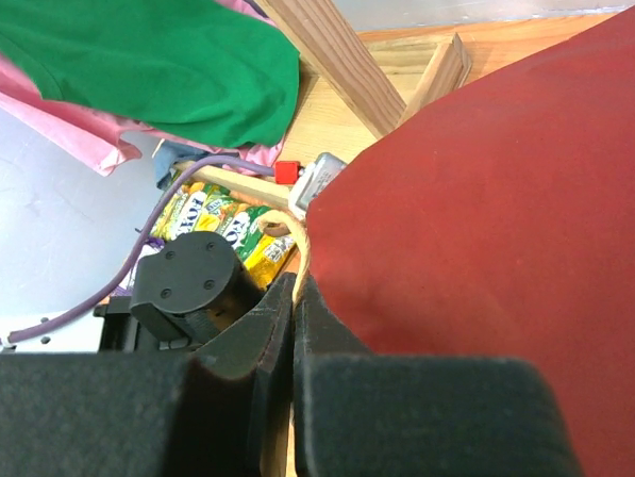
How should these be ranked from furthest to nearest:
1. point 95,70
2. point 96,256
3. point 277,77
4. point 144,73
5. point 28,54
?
point 96,256
point 277,77
point 144,73
point 95,70
point 28,54

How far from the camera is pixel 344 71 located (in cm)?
37.3

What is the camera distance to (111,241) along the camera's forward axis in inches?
33.32

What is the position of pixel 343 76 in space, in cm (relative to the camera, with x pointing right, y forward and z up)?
(2.3, 37.3, 14.8)

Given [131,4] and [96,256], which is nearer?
[131,4]

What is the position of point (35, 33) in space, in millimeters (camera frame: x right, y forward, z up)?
(-358, 511, 260)

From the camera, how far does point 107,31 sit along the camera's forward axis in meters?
0.584

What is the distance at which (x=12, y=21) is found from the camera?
501 millimetres

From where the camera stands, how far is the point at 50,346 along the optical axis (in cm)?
29.0

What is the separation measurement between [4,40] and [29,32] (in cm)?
3.1

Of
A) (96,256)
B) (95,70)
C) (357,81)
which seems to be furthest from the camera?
(96,256)

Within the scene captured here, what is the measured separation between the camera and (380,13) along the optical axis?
58.1 centimetres

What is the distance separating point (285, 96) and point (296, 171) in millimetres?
366

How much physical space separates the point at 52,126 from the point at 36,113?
2.4cm

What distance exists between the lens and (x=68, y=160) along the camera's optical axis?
29.64 inches

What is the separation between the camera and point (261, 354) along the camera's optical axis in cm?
7.8

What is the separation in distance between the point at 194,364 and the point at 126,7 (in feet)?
2.383

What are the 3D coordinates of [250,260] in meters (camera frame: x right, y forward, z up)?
(-0.084, 0.518, -0.027)

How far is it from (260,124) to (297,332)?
1.919 feet

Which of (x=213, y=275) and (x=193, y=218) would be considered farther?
(x=193, y=218)

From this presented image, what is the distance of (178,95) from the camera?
0.616m

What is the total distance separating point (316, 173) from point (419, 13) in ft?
1.287

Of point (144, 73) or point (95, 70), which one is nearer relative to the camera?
point (95, 70)
